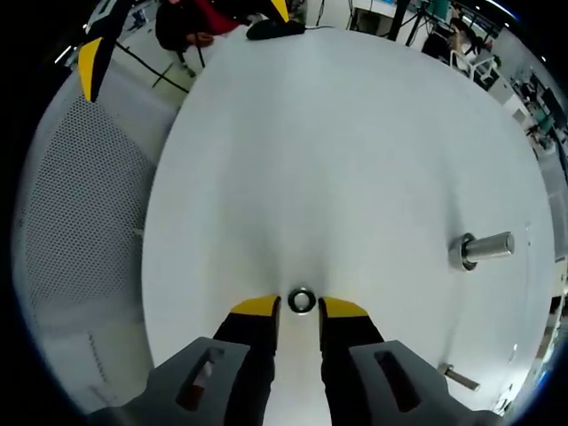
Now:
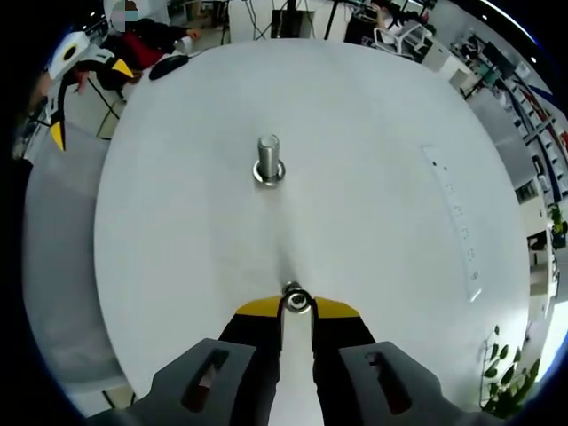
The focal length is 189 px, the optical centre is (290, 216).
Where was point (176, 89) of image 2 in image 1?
[299, 58]
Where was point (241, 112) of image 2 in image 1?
[420, 138]
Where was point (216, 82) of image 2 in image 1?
[365, 72]
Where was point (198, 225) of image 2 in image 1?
[380, 315]
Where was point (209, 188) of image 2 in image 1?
[400, 258]
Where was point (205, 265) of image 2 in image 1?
hidden
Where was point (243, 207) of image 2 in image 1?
[434, 292]
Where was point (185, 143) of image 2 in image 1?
[351, 157]
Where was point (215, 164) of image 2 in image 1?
[407, 218]
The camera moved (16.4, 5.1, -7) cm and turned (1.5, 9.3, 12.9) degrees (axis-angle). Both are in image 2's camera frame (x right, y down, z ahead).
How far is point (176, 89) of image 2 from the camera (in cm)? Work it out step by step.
Match in image 1: (299, 58)
Lens distortion: too large to triangulate
Depth by eye ≈ 26.2 cm
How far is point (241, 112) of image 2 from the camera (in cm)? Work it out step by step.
Match in image 1: (420, 138)
Lens distortion: too large to triangulate
Depth by eye ≈ 24.5 cm
